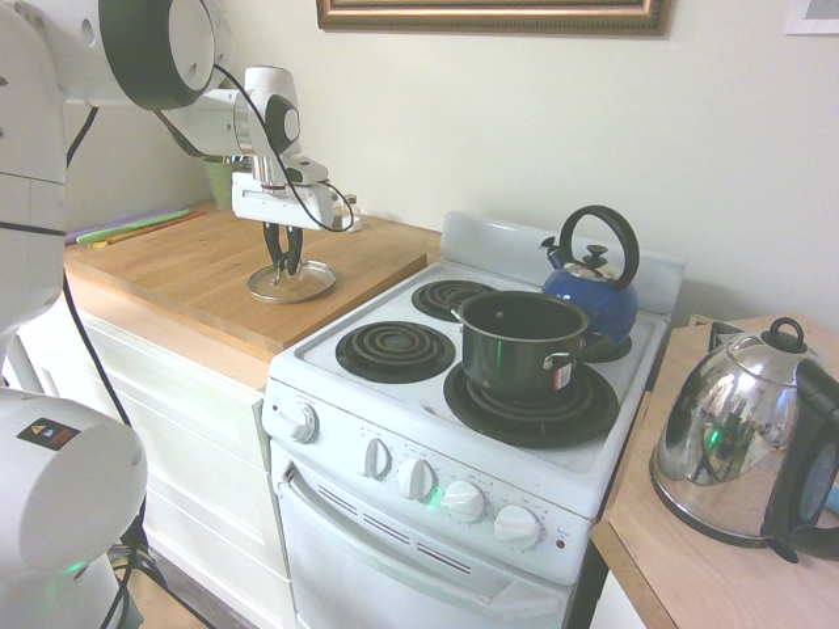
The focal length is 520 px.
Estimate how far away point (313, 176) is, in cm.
85.4
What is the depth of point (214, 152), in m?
0.78
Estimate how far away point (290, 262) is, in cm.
95.2
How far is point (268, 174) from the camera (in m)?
0.86
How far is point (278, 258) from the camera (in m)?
0.97
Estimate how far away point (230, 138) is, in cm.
75.2
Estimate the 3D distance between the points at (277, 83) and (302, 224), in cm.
22.5
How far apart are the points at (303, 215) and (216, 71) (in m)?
0.35
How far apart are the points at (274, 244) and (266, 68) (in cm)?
29.5
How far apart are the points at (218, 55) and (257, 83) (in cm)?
25.1
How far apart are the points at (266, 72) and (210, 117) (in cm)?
12.3
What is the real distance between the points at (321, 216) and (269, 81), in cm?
21.7
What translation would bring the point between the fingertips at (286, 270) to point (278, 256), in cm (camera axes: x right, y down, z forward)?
-1.3, -2.6, -0.7
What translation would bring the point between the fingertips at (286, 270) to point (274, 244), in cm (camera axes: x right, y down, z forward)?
-1.6, -4.6, -2.4
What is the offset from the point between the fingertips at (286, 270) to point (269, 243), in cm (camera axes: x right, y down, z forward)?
-2.6, -4.9, -2.1
